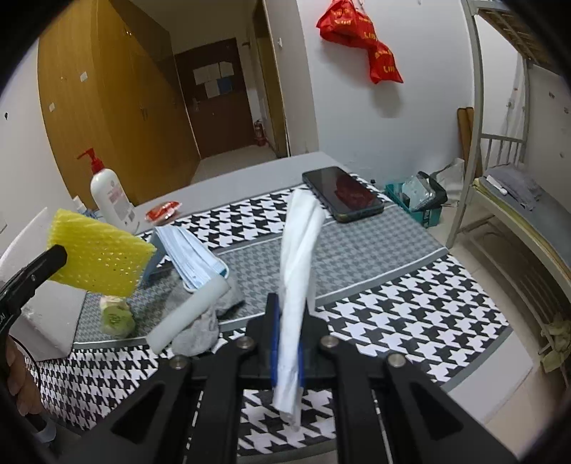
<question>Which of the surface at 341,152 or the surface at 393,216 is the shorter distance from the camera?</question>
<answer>the surface at 393,216</answer>
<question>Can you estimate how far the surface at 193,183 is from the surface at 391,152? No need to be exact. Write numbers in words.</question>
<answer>two hundred forty centimetres</answer>
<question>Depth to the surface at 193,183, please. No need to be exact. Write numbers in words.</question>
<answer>two hundred sixty-six centimetres</answer>
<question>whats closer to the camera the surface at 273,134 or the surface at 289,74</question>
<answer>the surface at 289,74</answer>
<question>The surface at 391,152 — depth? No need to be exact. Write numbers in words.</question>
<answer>one hundred thirty-four centimetres</answer>
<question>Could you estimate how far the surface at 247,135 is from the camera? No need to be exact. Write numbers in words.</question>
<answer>three hundred forty-five centimetres</answer>
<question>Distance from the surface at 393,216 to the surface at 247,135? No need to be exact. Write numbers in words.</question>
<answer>three hundred seventy-six centimetres</answer>
